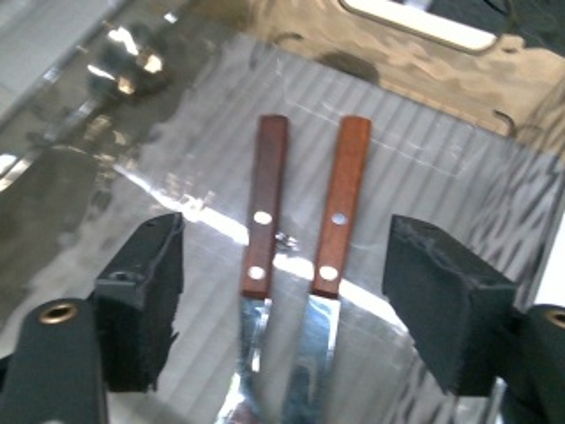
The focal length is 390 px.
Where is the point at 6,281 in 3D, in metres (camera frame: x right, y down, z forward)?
(-0.125, 0.032, 0.161)

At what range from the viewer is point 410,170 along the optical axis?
207mm

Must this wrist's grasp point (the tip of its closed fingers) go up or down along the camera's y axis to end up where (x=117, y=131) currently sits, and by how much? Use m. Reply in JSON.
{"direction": "up", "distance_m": 0.043}

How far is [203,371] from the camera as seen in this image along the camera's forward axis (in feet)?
0.541

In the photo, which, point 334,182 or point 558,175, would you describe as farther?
point 334,182

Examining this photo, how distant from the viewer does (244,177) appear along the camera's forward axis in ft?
0.668

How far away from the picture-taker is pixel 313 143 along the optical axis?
0.700 feet

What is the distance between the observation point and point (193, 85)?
0.696 ft

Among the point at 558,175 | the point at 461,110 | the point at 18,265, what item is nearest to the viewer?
the point at 558,175

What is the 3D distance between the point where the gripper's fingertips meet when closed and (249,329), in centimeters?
7.6

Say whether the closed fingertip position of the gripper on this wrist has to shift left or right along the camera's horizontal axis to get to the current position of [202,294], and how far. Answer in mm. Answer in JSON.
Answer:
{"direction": "left", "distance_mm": 36}

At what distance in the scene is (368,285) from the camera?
18.2 centimetres

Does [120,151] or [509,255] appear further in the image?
[120,151]

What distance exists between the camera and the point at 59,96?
14.0 cm

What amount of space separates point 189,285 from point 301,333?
56mm

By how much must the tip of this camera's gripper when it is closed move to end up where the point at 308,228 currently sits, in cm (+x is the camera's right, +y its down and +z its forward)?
(1.4, 0.2, 8.0)

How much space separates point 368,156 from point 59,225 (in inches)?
6.30

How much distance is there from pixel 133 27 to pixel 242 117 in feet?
0.257

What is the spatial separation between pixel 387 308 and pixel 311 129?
10.3cm

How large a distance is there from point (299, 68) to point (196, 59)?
6.5cm

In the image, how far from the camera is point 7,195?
0.449 ft

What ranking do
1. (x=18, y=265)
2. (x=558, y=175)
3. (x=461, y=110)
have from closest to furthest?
(x=558, y=175) < (x=18, y=265) < (x=461, y=110)

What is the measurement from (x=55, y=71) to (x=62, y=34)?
0.477 feet

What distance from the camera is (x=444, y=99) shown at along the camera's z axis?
22.1 cm

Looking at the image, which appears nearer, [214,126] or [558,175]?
[558,175]

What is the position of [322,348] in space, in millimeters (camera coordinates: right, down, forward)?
(17, 59, 169)

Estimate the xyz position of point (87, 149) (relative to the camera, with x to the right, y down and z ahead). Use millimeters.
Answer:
(-83, -27, 156)
